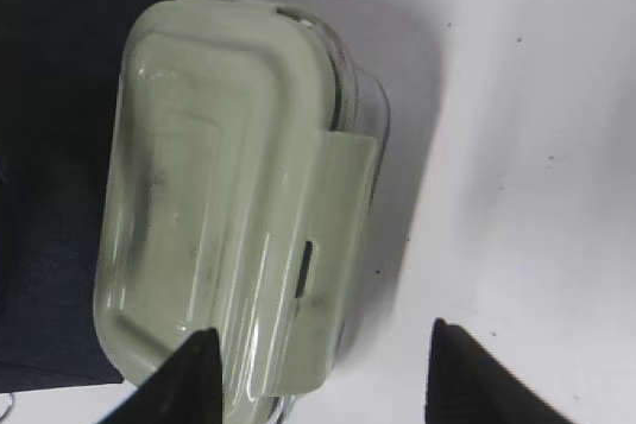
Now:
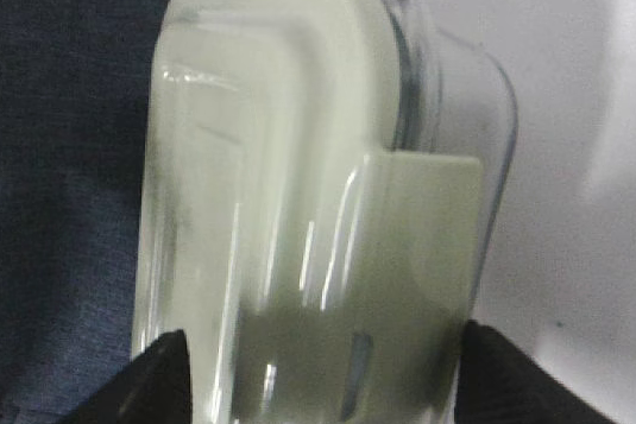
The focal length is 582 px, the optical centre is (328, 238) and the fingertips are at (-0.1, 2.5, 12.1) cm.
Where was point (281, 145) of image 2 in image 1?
[256, 127]
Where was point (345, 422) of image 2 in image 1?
[298, 298]
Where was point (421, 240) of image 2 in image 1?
[344, 186]
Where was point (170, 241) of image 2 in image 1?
[143, 196]
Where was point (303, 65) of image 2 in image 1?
[272, 76]
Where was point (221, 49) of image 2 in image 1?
[199, 56]
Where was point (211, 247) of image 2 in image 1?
[186, 198]
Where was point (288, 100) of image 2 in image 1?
[262, 98]
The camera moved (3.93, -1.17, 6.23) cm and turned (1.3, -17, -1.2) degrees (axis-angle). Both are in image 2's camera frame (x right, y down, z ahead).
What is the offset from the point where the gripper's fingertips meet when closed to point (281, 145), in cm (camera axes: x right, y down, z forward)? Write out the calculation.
Match in image 1: (256, 127)
Lens distortion: small
Corrected for the turn = (256, 127) rotated by (-1.3, 17, 1.2) degrees = (432, 140)
Disparity in x = 432 - 281 = 151 px
Pixels from centre = 432 - 328 = 104 px
Depth = (focal length × move right - pixels from centre × move ahead) / disparity = (582 × 3.93 - 104 × 6.23) / 151 = (2287.26 - 647.92) / 151 = 1639.34 / 151 = 10.9 cm
Right of the camera = (x - centre x) × depth / focal length = (281 - 328) × 10.9 / 582 = -0.9 cm
Down from the camera = (y - centre y) × depth / focal length = (145 - 238) × 10.9 / 582 = -1.7 cm
Offset = (right, down, depth) - fingertips = (-0.9, -1.7, 10.9) - (-0.1, 2.5, 12.1) = (-0.8, -4.2, -1.2) cm
If I closed now, would that point be between the fingertips? no
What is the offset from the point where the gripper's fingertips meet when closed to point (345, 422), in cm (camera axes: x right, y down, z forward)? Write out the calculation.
Match in image 1: (298, 298)
Lens distortion: small
Corrected for the turn = (298, 298) rotated by (-1.3, 17, 1.2) degrees = (472, 315)
Disparity in x = 472 - 345 = 127 px
Pixels from centre = 472 - 328 = 144 px
Depth = (focal length × move right - pixels from centre × move ahead) / disparity = (582 × 3.93 - 144 × 6.23) / 127 = (2287.26 - 897.12) / 127 = 1390.14 / 127 = 10.9 cm
Right of the camera = (x - centre x) × depth / focal length = (345 - 328) × 10.9 / 582 = 0.3 cm
Down from the camera = (y - centre y) × depth / focal length = (422 - 238) × 10.9 / 582 = 3.4 cm
Offset = (right, down, depth) - fingertips = (0.3, 3.4, 10.9) - (-0.1, 2.5, 12.1) = (0.4, 0.9, -1.2) cm
If I closed now, would that point be between the fingertips? yes
